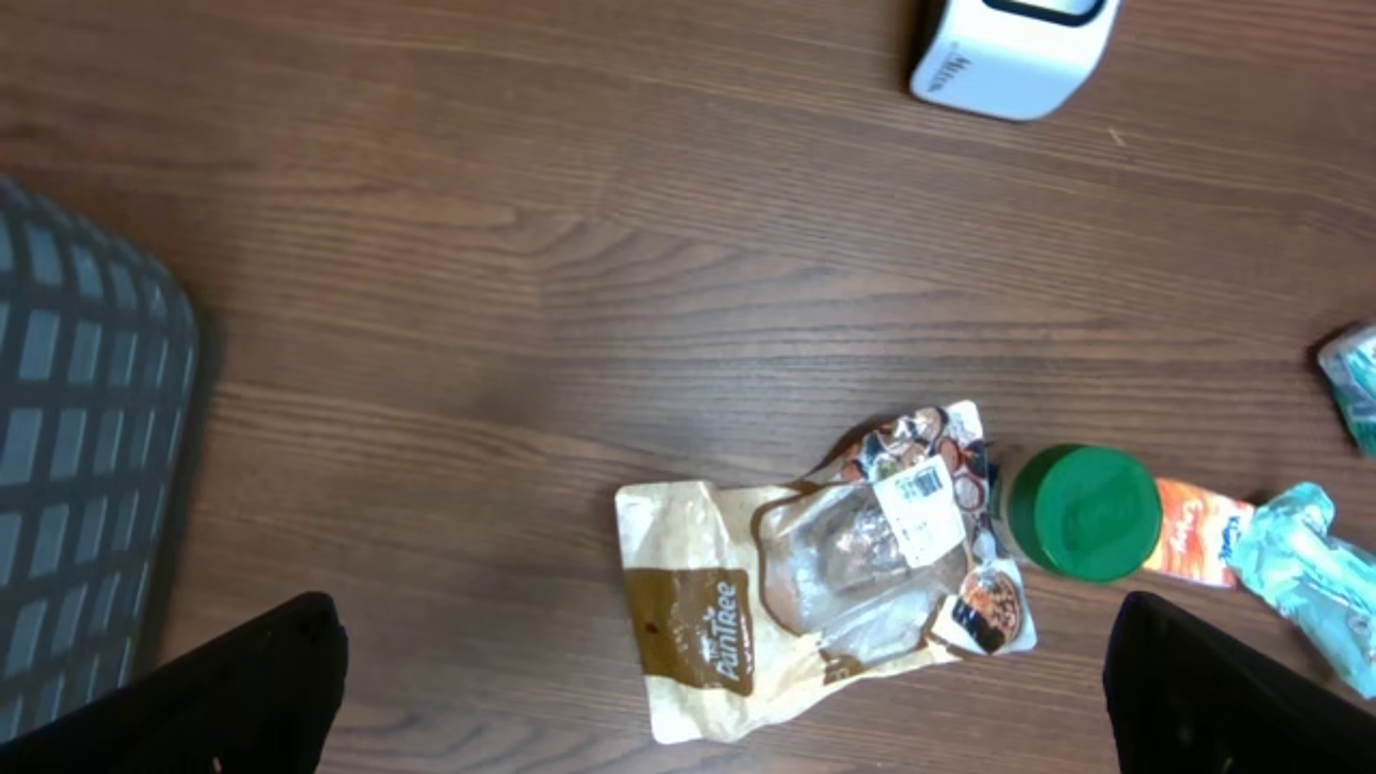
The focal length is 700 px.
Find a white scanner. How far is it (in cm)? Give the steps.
Position in the image: (1015, 50)
Endpoints: (921, 60), (1097, 60)
Apparent span = 1097 - 921 = 176 px
Actual span: about 9.2 cm
Distance from the camera = focal length * actual span / apparent span = 700 * 9.2 / 176 = 36.6 cm
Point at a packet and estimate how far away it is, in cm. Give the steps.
Position in the image: (809, 588)
Endpoints: (634, 625), (989, 535)
Apparent span = sqrt((989 - 634)^2 + (625 - 535)^2) = 366 px
Actual span: about 19.8 cm
Distance from the camera = focal length * actual span / apparent span = 700 * 19.8 / 366 = 37.9 cm
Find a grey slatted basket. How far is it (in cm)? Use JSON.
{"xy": [97, 319], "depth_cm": 26.9}
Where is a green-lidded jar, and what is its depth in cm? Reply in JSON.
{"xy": [1078, 506], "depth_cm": 33.2}
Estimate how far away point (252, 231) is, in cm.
38.6
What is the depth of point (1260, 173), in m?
0.442
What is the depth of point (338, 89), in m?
0.394
